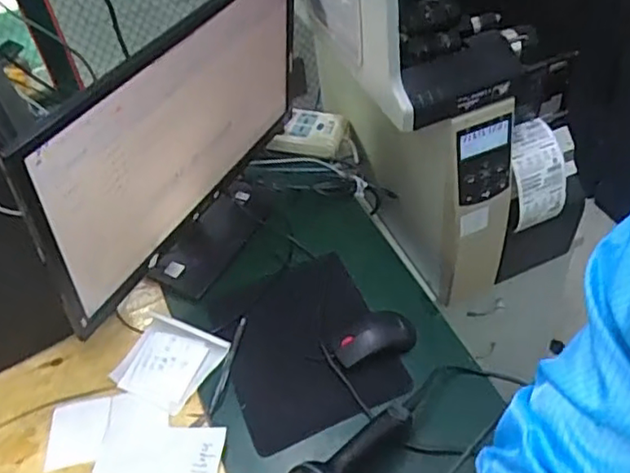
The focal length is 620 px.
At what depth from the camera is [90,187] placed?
26.97 inches

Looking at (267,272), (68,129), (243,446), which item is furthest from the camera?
(267,272)

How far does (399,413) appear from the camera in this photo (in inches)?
27.58

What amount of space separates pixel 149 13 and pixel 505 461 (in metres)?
1.17

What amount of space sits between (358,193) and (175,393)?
1.424ft

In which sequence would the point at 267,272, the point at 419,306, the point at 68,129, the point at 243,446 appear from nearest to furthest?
the point at 68,129 → the point at 243,446 → the point at 419,306 → the point at 267,272

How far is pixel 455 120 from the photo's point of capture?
750 mm

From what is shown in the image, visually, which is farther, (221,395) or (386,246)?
(386,246)

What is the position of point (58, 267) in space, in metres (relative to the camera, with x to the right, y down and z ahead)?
(-0.276, 0.032, 0.689)

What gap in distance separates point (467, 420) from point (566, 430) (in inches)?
12.67

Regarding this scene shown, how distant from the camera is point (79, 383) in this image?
830 millimetres

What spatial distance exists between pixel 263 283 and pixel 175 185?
188 millimetres

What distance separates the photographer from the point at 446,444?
0.72 metres

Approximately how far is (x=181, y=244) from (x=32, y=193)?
32.9cm

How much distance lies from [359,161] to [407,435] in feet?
1.71

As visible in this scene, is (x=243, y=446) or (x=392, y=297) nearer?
(x=243, y=446)

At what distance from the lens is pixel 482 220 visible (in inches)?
34.49

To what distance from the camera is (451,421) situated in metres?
0.74

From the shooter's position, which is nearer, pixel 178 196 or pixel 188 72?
pixel 188 72

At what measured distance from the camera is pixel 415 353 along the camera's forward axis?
0.80 metres

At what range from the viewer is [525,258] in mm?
1007

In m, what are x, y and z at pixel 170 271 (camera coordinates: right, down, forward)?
(-0.211, 0.050, 0.931)

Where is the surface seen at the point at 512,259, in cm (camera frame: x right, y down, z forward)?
(32.0, 3.8, 99.7)
